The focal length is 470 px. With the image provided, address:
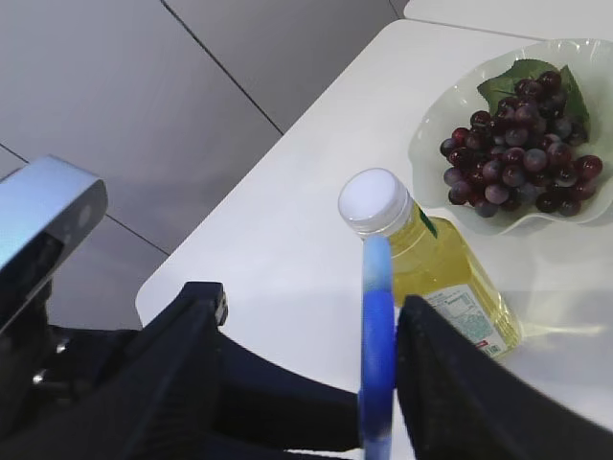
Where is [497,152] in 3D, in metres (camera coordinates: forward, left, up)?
(0.427, -0.170, 0.054)

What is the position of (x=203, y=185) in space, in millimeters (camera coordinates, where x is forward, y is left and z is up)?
(1109, 248, 63)

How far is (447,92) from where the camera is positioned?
1.678 ft

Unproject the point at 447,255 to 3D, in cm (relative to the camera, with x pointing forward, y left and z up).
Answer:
(30.0, -8.9, -2.7)

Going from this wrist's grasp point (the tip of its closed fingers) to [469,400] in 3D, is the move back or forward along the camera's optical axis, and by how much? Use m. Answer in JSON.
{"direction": "back", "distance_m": 0.047}

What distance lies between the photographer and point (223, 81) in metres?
1.029

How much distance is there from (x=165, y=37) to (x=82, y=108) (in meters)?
0.211

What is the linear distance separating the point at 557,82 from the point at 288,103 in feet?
2.522

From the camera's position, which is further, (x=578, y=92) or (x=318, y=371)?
(x=318, y=371)

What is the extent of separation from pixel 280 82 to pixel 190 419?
106.0 cm

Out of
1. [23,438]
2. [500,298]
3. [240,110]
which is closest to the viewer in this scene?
[23,438]

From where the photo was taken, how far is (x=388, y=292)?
110 millimetres

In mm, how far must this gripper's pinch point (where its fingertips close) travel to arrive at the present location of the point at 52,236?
88

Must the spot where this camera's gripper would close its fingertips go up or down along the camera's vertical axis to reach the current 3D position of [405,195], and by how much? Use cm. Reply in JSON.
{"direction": "up", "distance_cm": 3.5}

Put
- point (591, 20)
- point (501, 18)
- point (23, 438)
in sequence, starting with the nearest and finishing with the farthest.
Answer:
1. point (23, 438)
2. point (591, 20)
3. point (501, 18)

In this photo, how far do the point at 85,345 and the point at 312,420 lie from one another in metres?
0.083

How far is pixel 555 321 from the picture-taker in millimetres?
372

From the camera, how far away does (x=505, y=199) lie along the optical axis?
0.399 metres

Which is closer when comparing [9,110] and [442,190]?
[442,190]

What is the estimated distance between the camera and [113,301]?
3.622 ft

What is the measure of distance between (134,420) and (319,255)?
0.497 metres

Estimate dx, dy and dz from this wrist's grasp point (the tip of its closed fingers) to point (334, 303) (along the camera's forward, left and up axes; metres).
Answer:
(0.389, -0.029, -0.073)

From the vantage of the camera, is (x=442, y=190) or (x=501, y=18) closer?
(x=442, y=190)

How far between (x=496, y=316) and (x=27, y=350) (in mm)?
299

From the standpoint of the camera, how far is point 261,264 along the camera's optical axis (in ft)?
2.027

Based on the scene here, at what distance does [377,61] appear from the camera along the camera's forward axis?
28.35 inches

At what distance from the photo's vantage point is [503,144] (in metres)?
0.428
